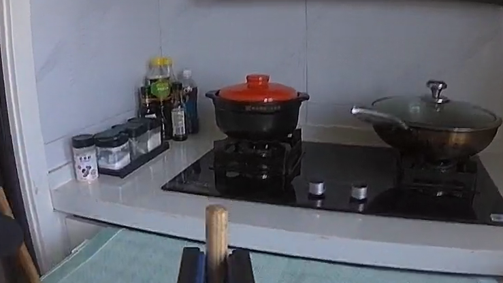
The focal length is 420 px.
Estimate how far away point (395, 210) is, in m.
0.754
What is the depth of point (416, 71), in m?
1.067
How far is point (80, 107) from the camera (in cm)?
100.2
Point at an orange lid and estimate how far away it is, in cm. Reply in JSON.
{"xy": [255, 90], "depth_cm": 95.8}
